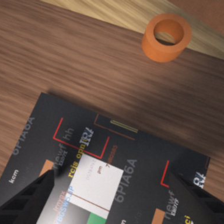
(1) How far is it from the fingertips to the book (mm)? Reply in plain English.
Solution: Roughly 16 millimetres.
